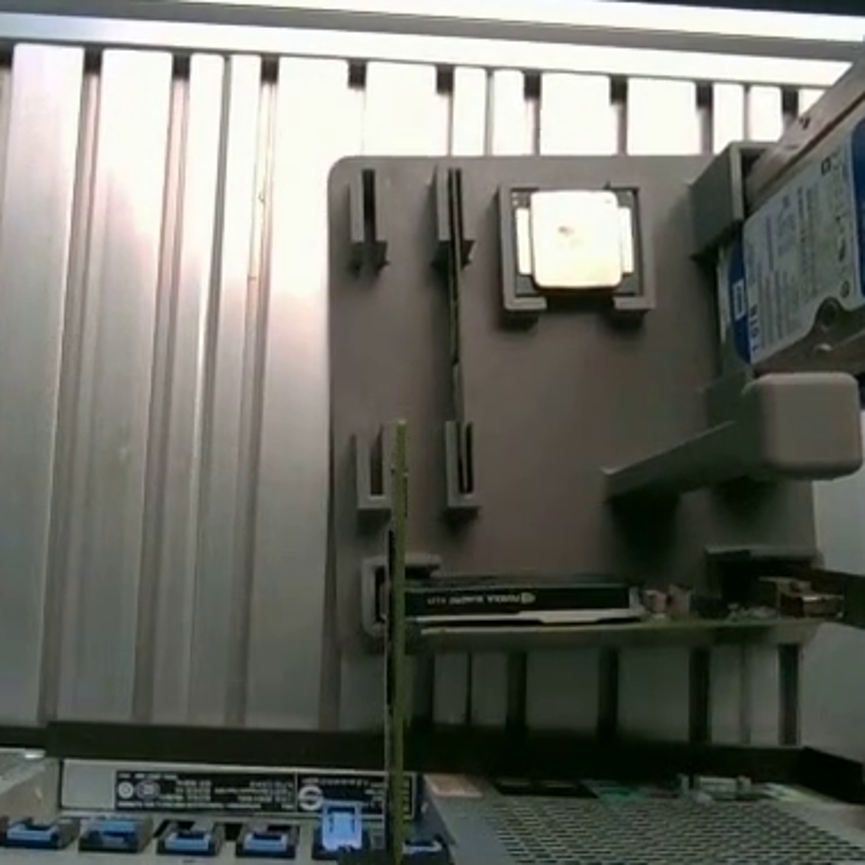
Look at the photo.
### Give your best guess for how wide the square silver processor socket is. In millimeters, please.
Roughly 48mm.

### what depth is the square silver processor socket at
In millimeters, please.
Roughly 379mm.

